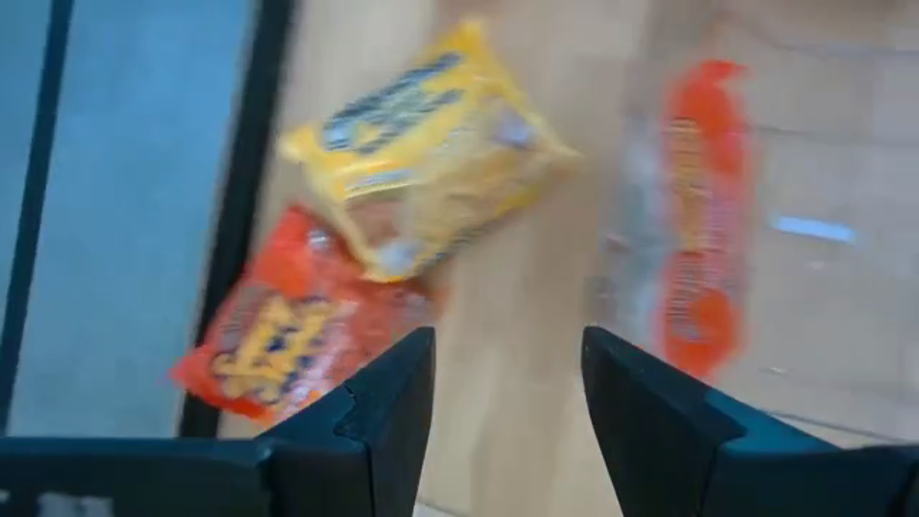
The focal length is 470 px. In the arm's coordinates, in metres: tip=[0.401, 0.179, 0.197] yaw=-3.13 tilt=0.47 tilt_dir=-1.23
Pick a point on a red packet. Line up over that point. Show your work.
Red packet: pixel (289, 338)
Spot straight below the gripper: (530, 319)
Gap right in the image ~ -0.149 m
Gap up in the image ~ -0.011 m
Image right, in the arm's axes = (cos(yaw), sin(yaw)) = (cos(-3.13), sin(-3.13)) = (-1.000, -0.012)
Image up, in the arm's axes = (-sin(yaw), cos(yaw)) = (0.012, -1.000)
Move = gap right * image right + gap up * image up = -0.149 * (-1.000, -0.012) + (-0.011) * (0.012, -1.000) = (0.149, 0.013) m
Goal = tip + move = (0.401, 0.179) + (0.149, 0.013) = (0.550, 0.192) m
Distance to move = sqrt(0.149**2 + 0.013**2) = 0.150 m
Lined up before moving (within 0.02 m)? 0.150 >= 0.02, so no
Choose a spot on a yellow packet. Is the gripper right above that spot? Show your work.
Yellow packet: pixel (431, 160)
Spot straight below the gripper: (530, 319)
Gap right in the image ~ -0.056 m
Gap up in the image ~ 0.097 m
Image right, in the arm's axes = (cos(yaw), sin(yaw)) = (cos(-3.13), sin(-3.13)) = (-1.000, -0.012)
Image up, in the arm's axes = (-sin(yaw), cos(yaw)) = (0.012, -1.000)
Move = gap right * image right + gap up * image up = -0.056 * (-1.000, -0.012) + 0.097 * (0.012, -1.000) = (0.057, -0.096) m
Goal = tip + move = (0.401, 0.179) + (0.057, -0.096) = (0.458, 0.083) m
Distance to move = sqrt(0.057**2 + (-0.096)**2) = 0.112 m
Lined up (within 0.02 m)? 0.112 >= 0.02, so no
